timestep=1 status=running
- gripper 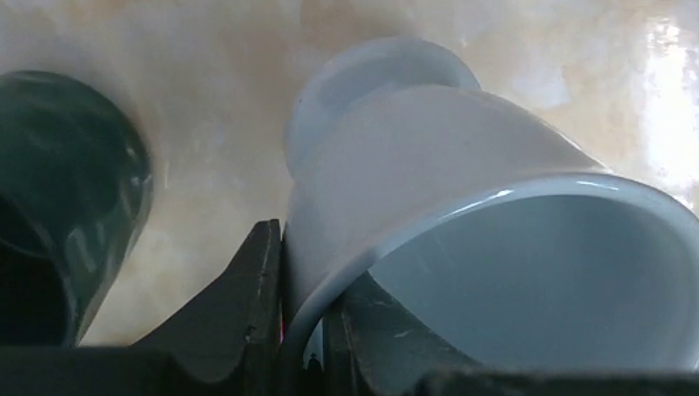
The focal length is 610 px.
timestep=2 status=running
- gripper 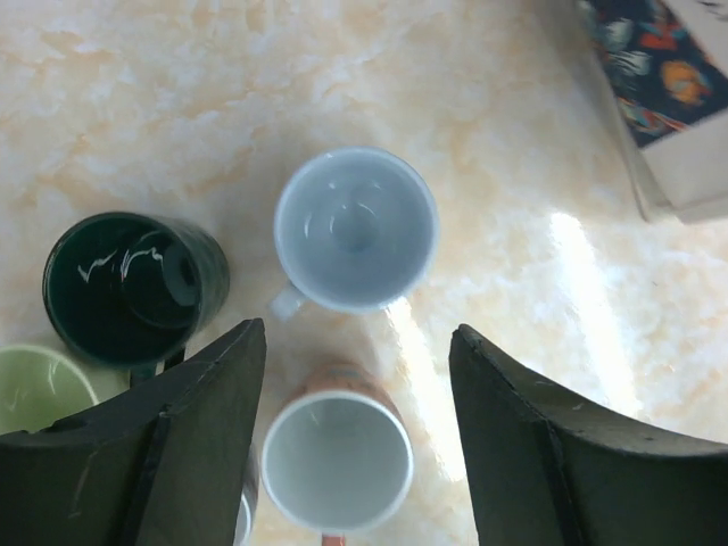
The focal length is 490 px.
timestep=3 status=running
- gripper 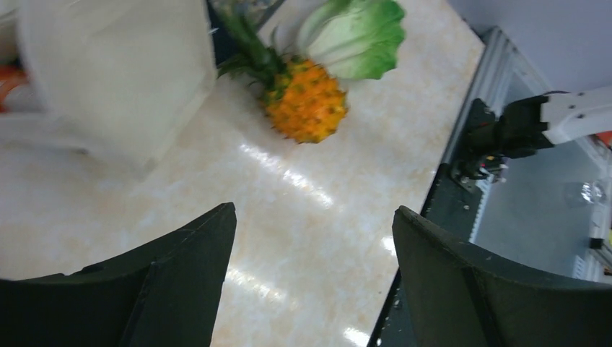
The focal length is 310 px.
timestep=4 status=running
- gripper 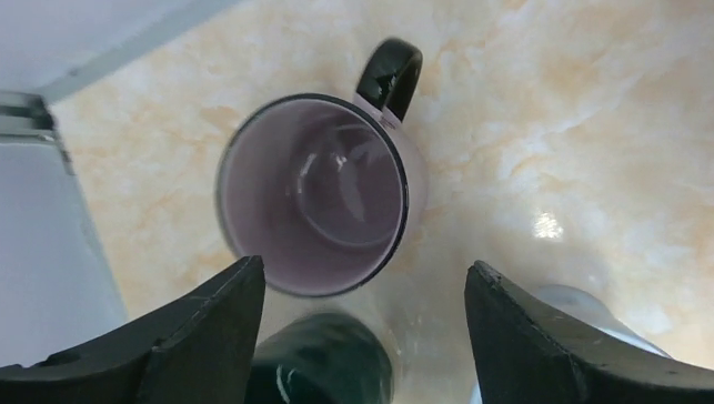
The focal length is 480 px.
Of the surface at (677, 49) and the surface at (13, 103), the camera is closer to the surface at (677, 49).
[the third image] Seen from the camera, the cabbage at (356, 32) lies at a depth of 42.3 centimetres.
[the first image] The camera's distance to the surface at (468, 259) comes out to 17.4 centimetres.
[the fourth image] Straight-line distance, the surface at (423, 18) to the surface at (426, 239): 12.5 centimetres.
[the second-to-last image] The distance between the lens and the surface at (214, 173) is 39.6 centimetres.
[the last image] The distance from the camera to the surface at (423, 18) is 27.0 centimetres.
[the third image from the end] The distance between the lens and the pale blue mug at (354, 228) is 33.0 centimetres.
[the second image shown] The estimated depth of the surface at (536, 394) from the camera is 9.3 centimetres.
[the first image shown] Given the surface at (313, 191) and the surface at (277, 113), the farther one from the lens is the surface at (277, 113).
